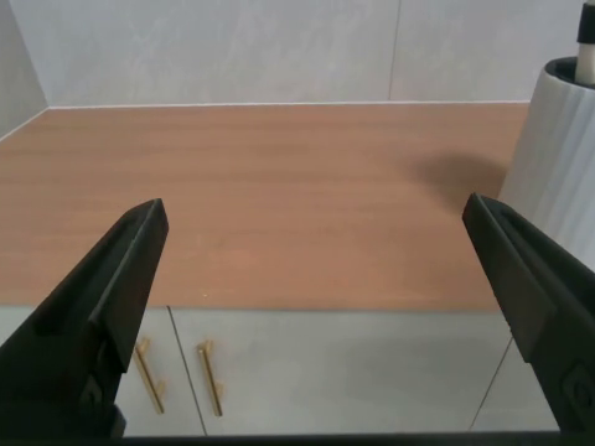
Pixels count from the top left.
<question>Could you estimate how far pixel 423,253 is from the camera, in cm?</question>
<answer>46.7cm.</answer>
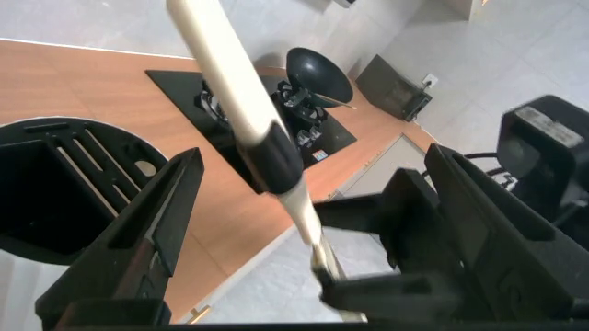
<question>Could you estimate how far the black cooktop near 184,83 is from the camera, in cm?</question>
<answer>81.8cm.</answer>
